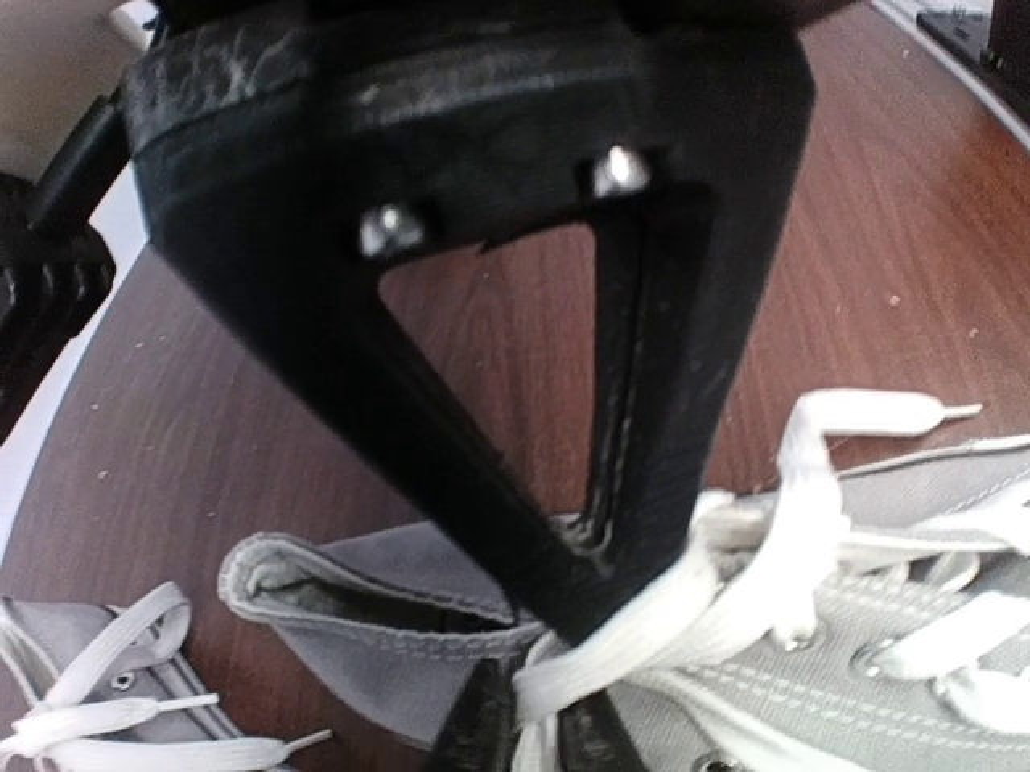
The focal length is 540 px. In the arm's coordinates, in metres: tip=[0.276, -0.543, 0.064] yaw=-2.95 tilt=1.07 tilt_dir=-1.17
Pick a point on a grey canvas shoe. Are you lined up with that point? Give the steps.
Grey canvas shoe: at (839, 623)
Going straight down, the gripper lands at: (534, 682)
Error right in the picture ≈ 0.057 m
Error up in the picture ≈ 0.003 m
Picture right, in the arm's axes = (cos(yaw), sin(yaw)) = (cos(-2.95), sin(-2.95)) = (-0.982, -0.190)
Picture up, in the arm's axes = (-sin(yaw), cos(yaw)) = (0.190, -0.982)
Move = error right × picture right + error up × picture up = 0.057 × (-0.982, -0.190) + 0.003 × (0.190, -0.982) = (-0.055, -0.014) m
Target = tip + move = (0.276, -0.543) + (-0.055, -0.014) = (0.221, -0.557) m
Length of the move = √((-0.055)² + (-0.014)²) = 0.057 m
Lined up (within 0.02 m)? 0.057 ≥ 0.02, so no
